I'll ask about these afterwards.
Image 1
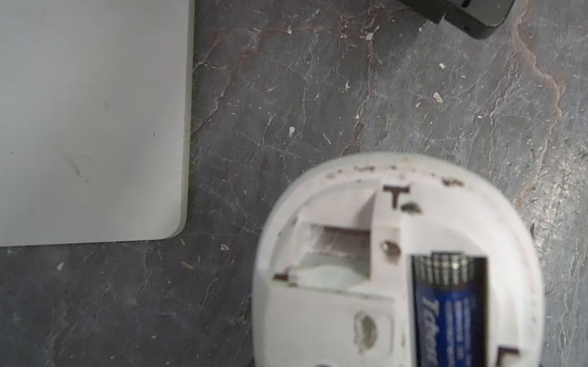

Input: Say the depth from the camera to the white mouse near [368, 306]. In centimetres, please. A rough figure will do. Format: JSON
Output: {"result_cm": 7}
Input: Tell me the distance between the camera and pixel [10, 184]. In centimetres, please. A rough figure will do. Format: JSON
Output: {"result_cm": 23}
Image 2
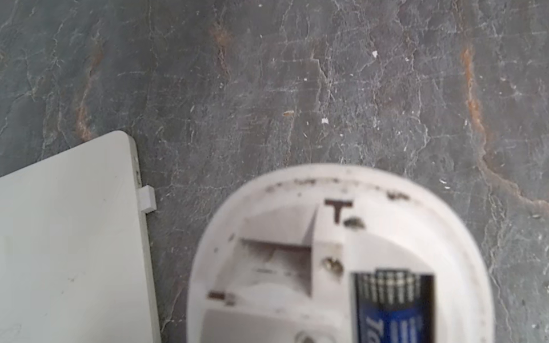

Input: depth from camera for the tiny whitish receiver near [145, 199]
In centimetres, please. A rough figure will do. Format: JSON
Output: {"result_cm": 24}
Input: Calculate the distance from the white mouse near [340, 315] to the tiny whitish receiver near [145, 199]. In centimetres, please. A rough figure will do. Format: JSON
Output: {"result_cm": 20}
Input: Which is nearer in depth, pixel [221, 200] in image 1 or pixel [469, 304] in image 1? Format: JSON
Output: {"result": "pixel [469, 304] in image 1"}
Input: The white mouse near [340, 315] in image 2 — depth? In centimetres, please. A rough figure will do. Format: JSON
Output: {"result_cm": 7}
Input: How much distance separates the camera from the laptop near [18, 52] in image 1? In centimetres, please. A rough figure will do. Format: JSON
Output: {"result_cm": 24}
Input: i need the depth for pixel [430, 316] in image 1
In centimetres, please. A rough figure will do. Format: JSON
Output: {"result_cm": 7}
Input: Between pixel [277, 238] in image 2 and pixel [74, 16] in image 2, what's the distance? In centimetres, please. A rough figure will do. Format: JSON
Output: {"result_cm": 34}
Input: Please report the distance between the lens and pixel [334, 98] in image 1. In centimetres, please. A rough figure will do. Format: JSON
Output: {"result_cm": 21}
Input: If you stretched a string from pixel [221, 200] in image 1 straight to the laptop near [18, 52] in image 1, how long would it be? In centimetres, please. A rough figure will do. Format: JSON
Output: {"result_cm": 13}
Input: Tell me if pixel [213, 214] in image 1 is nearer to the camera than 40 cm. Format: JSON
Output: {"result": true}
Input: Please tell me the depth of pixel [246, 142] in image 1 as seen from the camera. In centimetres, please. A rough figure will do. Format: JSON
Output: {"result_cm": 22}
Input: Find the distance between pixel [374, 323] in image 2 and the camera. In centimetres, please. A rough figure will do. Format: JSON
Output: {"result_cm": 6}
